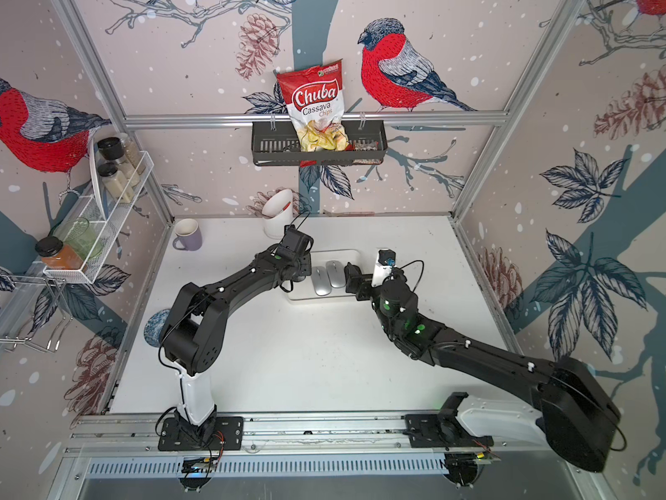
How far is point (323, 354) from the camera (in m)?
0.87
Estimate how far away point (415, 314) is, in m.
0.63
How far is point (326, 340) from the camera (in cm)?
89.9
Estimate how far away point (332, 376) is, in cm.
83.6
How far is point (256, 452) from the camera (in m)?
0.72
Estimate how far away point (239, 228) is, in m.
1.19
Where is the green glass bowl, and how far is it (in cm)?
(75, 232), 71.5 cm
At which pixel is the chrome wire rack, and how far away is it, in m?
(57, 348), 0.620 m
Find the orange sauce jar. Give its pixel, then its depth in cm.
(54, 253), 59.6 cm
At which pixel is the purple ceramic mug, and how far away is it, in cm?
(188, 235), 103.6 cm
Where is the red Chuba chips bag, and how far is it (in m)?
(314, 99), 0.809 m
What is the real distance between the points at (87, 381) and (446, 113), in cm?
129.4
